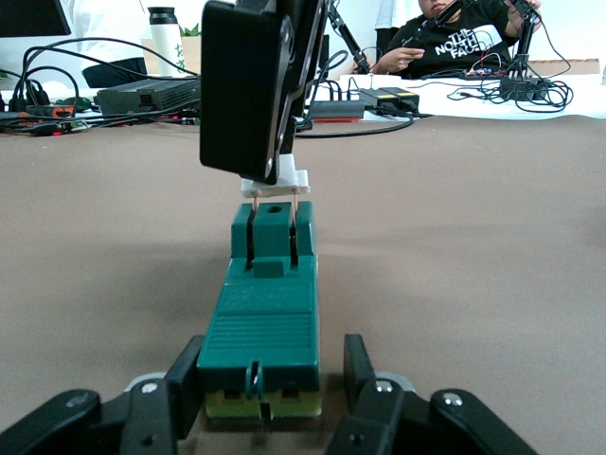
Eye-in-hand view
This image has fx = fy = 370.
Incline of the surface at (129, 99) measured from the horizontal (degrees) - 84 degrees
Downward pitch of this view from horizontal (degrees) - 28 degrees
